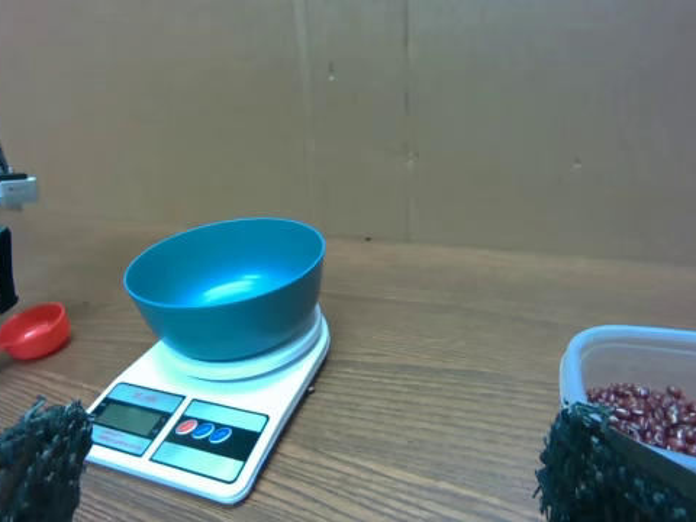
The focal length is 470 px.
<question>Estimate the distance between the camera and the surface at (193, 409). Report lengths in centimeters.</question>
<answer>About 34.5 cm</answer>
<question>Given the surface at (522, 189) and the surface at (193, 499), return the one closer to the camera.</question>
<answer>The surface at (193, 499)</answer>
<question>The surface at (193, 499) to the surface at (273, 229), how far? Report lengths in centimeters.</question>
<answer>About 24.6 cm</answer>
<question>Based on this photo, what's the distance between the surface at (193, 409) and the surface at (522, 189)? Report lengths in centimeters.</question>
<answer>About 44.4 cm</answer>
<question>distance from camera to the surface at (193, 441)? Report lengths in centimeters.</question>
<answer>About 32.1 cm</answer>
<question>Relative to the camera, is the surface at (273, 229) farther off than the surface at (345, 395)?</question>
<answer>Yep</answer>
